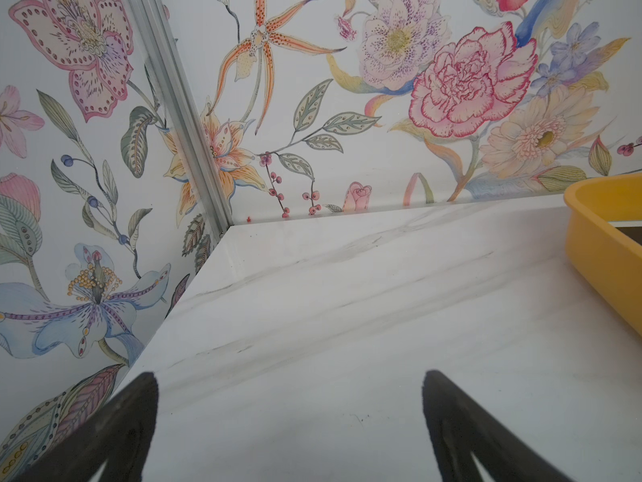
Operator: Give the depth of point 551,231 relative to the camera. Use metres. Just the number.
Robot: 0.359
Operator: How far back from the lens is point 137,25? Use metres. Just the number.
Robot: 0.370
Operator: Which object lies further away from the lens, point 425,385 or point 106,251?
Robot: point 106,251
Operator: Does point 164,225 or point 567,262 sit farther from the camera?
Robot: point 164,225
Operator: Could you check if point 263,323 is closer to the camera than 0.4 metres? Write 1 for yes and 0 for no.
Robot: 1
